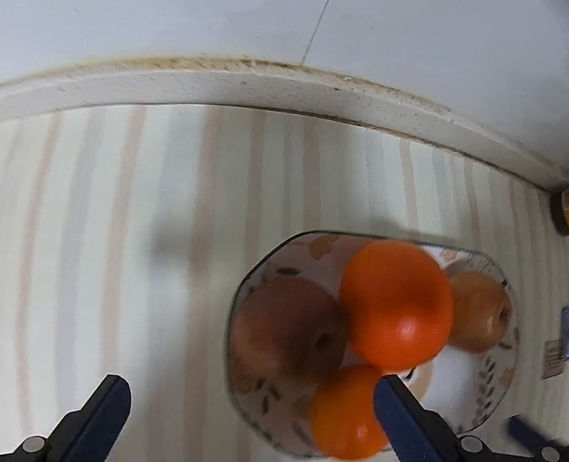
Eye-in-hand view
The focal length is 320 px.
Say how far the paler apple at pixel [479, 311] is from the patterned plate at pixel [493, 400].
11.7 cm
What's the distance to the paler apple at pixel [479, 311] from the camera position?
19.0 cm
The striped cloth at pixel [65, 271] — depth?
19.4 cm
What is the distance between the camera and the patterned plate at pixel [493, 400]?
21.9 cm
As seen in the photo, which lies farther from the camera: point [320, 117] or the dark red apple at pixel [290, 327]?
Point [320, 117]
